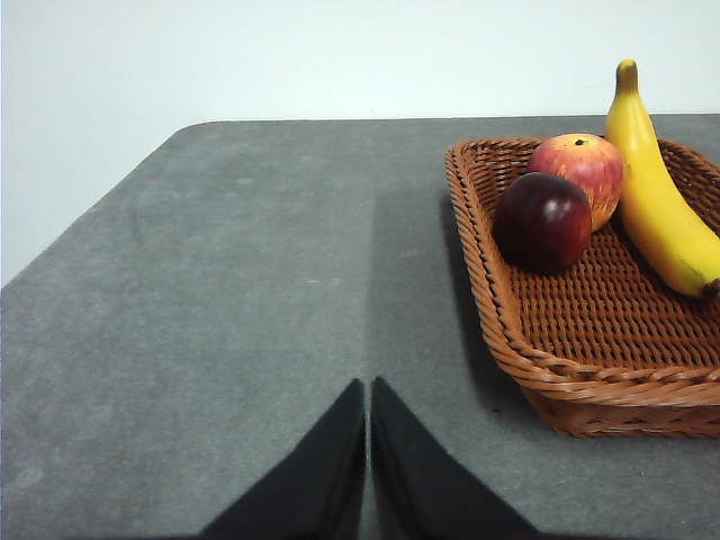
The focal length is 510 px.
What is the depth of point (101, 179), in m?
0.739
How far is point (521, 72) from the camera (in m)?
0.660
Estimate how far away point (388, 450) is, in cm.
8.9
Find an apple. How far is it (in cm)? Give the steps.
Position in the image: (583, 158)
Opposite edges: (551, 138), (618, 201)
Size in the image = √((618 − 551)² + (201 − 138)²) = 92 px
Actual size ≈ 6.6 cm
Distance from the camera = focal length × actual size ÷ size in the image = 510 × 6.6 ÷ 92 = 36.6 cm
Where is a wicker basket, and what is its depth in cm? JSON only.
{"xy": [611, 353], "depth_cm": 28.3}
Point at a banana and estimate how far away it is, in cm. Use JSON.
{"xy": [668, 233], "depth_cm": 32.5}
